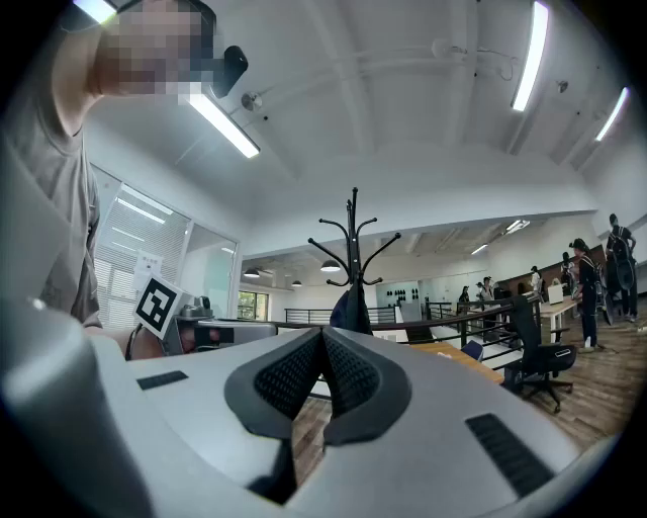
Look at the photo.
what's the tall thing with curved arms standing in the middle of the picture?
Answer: It's a dark coat rack.
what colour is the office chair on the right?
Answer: Black
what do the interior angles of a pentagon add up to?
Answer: They add up to 540 degrees.
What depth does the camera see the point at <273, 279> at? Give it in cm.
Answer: 559 cm
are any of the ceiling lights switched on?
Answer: Yes, several are lit
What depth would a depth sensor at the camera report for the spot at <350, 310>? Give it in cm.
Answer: 48 cm
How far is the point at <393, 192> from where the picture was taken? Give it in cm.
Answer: 201 cm
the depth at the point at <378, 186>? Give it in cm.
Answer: 213 cm
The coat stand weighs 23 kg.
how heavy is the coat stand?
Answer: 23 kg
